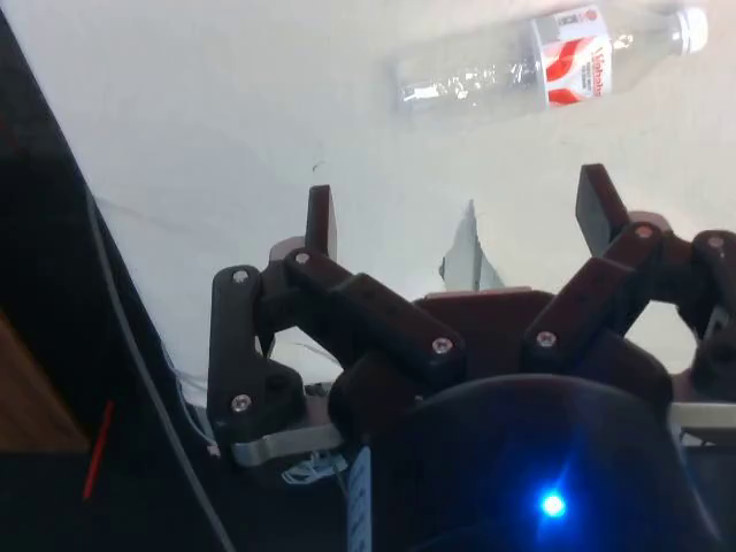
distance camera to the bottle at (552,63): 50.8 cm
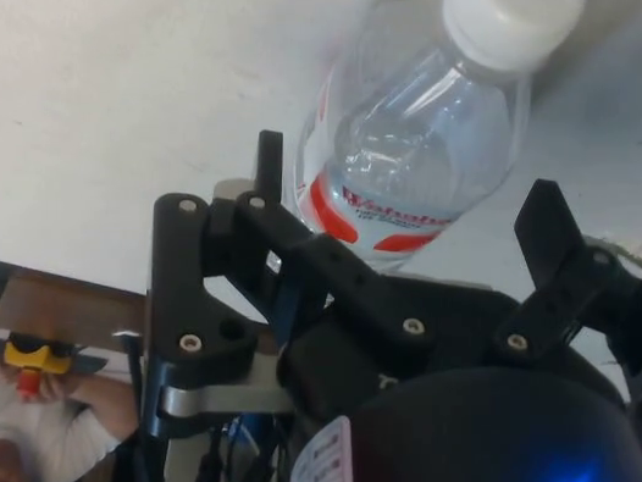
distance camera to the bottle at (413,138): 22.4 cm
